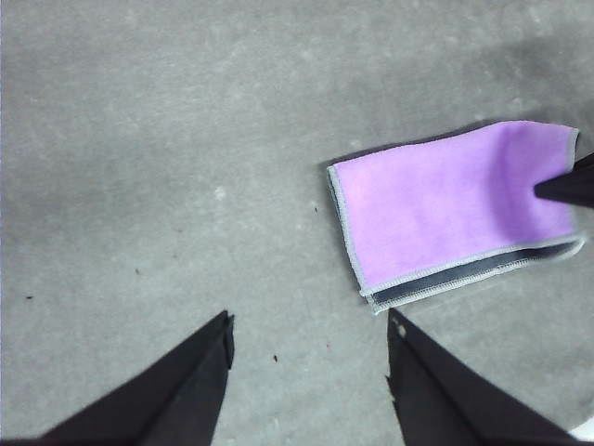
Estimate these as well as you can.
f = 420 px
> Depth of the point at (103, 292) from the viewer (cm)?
31.5 cm
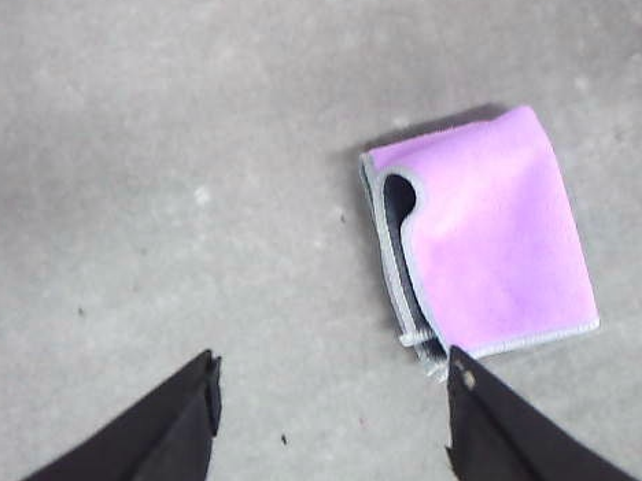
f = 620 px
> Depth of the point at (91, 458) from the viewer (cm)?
8.5 cm
